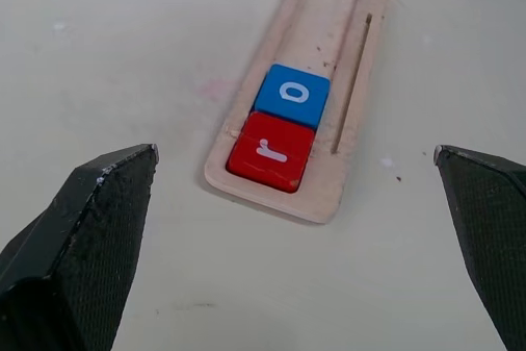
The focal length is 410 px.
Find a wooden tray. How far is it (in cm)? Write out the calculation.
Pixel: (344, 95)
Edge pixels: (247, 71), (363, 110)
Span in the image = √((363 − 247)² + (110 − 71)²) = 122 px
Real span ≈ 6.0 cm
Distance = focal length × real span ÷ span in the image = 410 × 6.0 ÷ 122 = 20.2 cm
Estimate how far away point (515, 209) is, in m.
0.071
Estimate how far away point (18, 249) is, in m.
0.061
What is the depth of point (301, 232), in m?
0.164
